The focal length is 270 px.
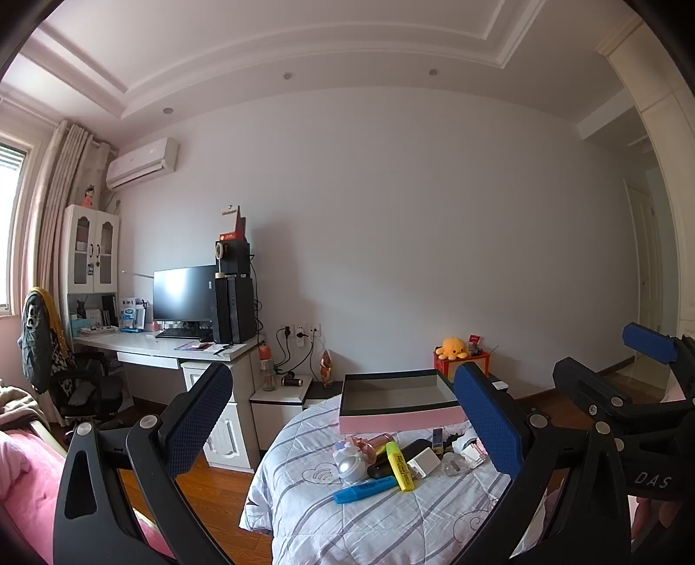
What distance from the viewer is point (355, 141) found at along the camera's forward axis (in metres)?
1.697

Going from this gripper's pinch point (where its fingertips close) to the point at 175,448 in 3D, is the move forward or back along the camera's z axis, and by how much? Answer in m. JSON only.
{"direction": "back", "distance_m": 0.067}

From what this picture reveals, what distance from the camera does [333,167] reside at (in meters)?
1.699

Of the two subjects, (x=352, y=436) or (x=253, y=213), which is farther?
(x=253, y=213)

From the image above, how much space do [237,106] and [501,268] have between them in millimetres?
2420

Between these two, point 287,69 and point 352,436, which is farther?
point 287,69

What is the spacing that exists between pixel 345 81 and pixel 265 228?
1311 millimetres

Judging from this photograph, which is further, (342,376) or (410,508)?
(342,376)

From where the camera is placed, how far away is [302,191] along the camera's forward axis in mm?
1704

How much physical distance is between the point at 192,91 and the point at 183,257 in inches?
52.64

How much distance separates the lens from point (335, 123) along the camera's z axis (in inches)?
67.18

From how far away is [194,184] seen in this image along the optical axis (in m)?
1.749

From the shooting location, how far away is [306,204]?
170.0 cm

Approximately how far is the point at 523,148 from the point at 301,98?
1.871 metres

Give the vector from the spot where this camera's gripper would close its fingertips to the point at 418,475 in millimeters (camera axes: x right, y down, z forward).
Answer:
(126, 271, 210)

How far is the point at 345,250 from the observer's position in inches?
66.16

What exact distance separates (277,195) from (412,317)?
1200mm

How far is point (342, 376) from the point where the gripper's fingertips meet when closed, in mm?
1627

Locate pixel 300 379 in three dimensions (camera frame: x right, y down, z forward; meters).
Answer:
(-0.255, 0.586, 1.601)

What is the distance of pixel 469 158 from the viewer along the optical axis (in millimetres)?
1659

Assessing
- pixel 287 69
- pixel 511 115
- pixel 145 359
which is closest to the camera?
pixel 145 359

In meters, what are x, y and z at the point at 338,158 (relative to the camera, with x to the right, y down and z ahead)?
(-0.016, -0.874, 1.699)

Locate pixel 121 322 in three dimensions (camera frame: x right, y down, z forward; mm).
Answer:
(-1849, 310, 1678)

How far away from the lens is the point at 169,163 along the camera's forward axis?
1689 mm

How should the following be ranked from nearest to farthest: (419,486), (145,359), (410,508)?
(410,508) < (419,486) < (145,359)

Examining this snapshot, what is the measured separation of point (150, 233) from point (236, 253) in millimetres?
1059

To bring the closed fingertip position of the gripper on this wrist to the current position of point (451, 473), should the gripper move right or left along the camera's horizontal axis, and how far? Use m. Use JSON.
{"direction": "right", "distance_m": 0.181}
